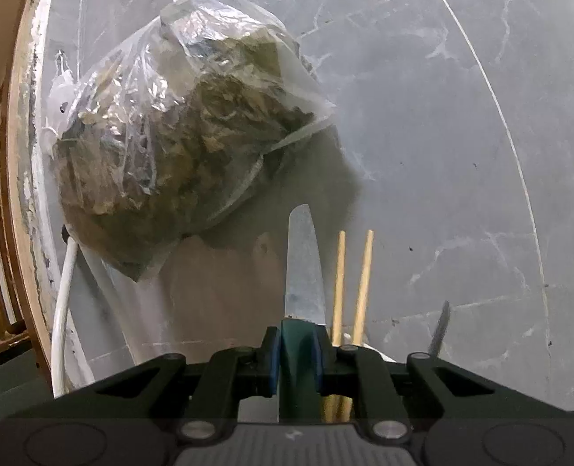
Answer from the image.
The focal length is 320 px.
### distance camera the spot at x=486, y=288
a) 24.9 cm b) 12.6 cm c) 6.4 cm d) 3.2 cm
a

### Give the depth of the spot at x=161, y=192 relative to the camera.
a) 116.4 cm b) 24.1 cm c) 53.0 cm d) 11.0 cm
b

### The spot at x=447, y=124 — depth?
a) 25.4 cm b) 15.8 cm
a

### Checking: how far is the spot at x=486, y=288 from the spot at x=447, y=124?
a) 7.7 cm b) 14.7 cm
b

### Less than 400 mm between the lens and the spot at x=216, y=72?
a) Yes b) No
a

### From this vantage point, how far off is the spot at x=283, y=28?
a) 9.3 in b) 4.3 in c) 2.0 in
a

